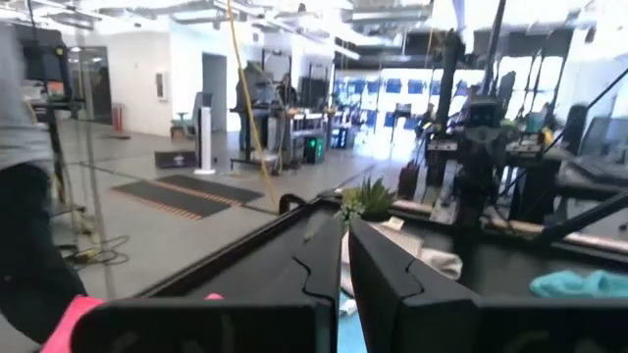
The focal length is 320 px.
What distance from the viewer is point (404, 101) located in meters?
4.864

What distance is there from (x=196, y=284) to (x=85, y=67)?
19.603 ft

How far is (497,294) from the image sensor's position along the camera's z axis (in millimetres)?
481

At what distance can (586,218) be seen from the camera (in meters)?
0.638

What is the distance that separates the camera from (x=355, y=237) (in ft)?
0.298

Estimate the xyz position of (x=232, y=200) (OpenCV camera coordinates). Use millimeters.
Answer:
(-893, 227, 3366)

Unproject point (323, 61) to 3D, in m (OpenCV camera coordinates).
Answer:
(0.111, -1.889, 5.079)

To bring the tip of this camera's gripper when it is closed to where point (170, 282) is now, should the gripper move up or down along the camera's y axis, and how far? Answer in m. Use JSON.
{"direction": "down", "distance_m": 0.127}

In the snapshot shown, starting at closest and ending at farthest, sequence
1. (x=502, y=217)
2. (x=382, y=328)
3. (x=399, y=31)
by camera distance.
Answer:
1. (x=382, y=328)
2. (x=502, y=217)
3. (x=399, y=31)

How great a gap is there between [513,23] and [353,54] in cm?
217.8

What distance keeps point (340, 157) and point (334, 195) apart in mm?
4664

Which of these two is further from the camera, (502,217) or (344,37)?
(344,37)

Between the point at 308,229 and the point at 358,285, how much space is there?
0.606 metres

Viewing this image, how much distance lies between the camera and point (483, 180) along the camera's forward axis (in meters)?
0.672

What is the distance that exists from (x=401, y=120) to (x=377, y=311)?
5118 millimetres

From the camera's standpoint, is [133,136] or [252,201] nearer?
[252,201]

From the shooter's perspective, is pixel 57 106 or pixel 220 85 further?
pixel 220 85

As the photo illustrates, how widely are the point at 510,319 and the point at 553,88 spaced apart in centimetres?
517.5

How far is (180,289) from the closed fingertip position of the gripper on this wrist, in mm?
422

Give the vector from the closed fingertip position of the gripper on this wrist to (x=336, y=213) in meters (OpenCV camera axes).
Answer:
(0.039, 0.067, 0.691)

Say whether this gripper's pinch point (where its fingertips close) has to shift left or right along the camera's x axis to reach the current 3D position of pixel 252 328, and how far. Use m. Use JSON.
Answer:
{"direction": "left", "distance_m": 0.017}

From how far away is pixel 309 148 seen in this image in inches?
207.85

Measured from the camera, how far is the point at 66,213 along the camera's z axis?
8.580 ft

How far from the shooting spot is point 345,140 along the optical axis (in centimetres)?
531.4

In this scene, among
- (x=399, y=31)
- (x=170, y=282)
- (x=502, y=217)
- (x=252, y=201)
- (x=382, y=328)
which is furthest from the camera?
(x=399, y=31)

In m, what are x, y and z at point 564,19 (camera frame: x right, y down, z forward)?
(3.140, -2.025, 3.973)

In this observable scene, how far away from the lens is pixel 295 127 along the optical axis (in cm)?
513.0
